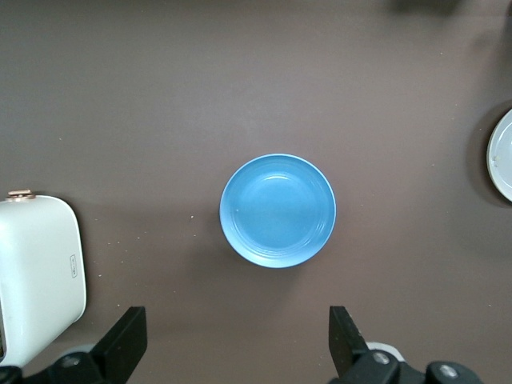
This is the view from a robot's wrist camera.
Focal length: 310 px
* **the blue plate seen at (278, 204) breadth:** 7.8 in.
* **lens-to-blue plate seen at (278, 204) distance:** 21.5 in.
